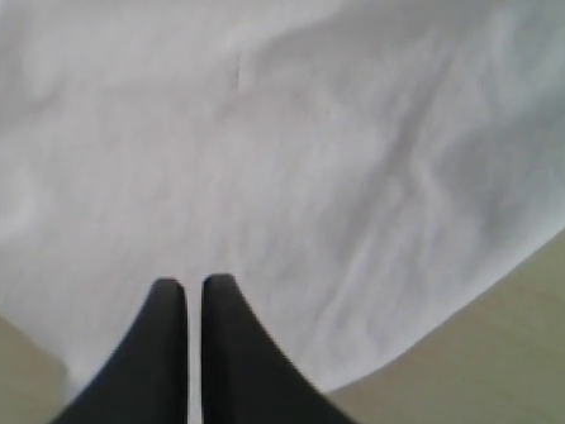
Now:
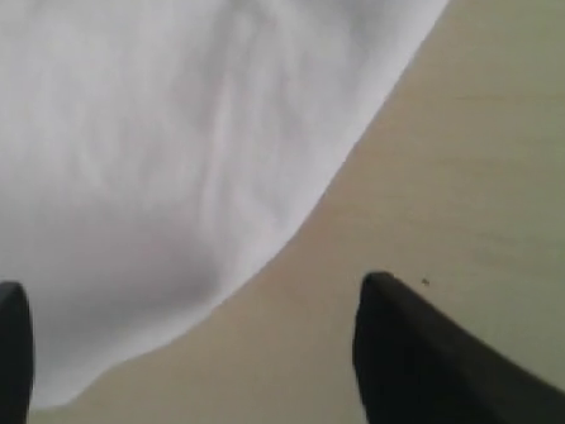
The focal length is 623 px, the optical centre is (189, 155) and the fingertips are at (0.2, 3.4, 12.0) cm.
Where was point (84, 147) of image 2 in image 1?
[234, 241]
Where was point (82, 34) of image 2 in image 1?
[253, 150]
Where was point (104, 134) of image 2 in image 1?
[253, 237]
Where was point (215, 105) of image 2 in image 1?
[356, 245]
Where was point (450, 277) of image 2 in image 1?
out of view
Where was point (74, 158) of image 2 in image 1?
[223, 248]
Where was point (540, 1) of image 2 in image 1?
out of view
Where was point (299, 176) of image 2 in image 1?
[407, 323]
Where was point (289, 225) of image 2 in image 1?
[383, 358]
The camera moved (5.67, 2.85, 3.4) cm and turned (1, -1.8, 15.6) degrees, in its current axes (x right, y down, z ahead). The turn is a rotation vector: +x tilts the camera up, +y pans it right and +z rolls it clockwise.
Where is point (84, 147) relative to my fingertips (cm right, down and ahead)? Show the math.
In image 1: (234, 241)
Lens distortion: small
Without the rotation = (234, 241) rotated by (-1, 1.8, -15.6) degrees = (277, 234)
Disparity in x = 277 − 84 = 193 px
Pixels from centre = 277 − 189 = 88 px
Depth = (focal length × move right − pixels from centre × move ahead) ÷ disparity = (623 × 5.67 − 88 × 3.4) ÷ 193 = (3532.41 − 299.2) ÷ 193 = 3233.21 ÷ 193 = 16.8 cm
Right of the camera = (x − centre x) × depth ÷ focal length = (84 − 189) × 16.8 ÷ 623 = -2.8 cm
Down from the camera = (y − centre y) × depth ÷ focal length = (147 − 155) × 16.8 ÷ 623 = -0.2 cm
From the fingertips = (right, down, depth) − fingertips = (-2.8, -0.2, 16.8) − (0.2, 3.4, 12.0) = (-3.0, -3.6, 4.8) cm
If I closed now, would that point be between the fingertips? no
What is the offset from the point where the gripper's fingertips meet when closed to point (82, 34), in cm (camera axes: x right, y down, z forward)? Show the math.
In image 1: (253, 150)
Lens distortion: small
Without the rotation = (253, 150) rotated by (-1, 1.8, -15.6) degrees = (270, 141)
Disparity in x = 270 − 82 = 188 px
Pixels from centre = 270 − 189 = 81 px
Depth = (focal length × move right − pixels from centre × move ahead) ÷ disparity = (623 × 5.67 − 81 × 3.4) ÷ 188 = (3532.41 − 275.4) ÷ 188 = 3257.01 ÷ 188 = 17.3 cm
Right of the camera = (x − centre x) × depth ÷ focal length = (82 − 189) × 17.3 ÷ 623 = -3.0 cm
Down from the camera = (y − centre y) × depth ÷ focal length = (34 − 155) × 17.3 ÷ 623 = -3.4 cm
From the fingertips = (right, down, depth) − fingertips = (-3.0, -3.4, 17.3) − (0.2, 3.4, 12.0) = (-3.2, -6.8, 5.3) cm
If I closed now, would that point be between the fingertips? no
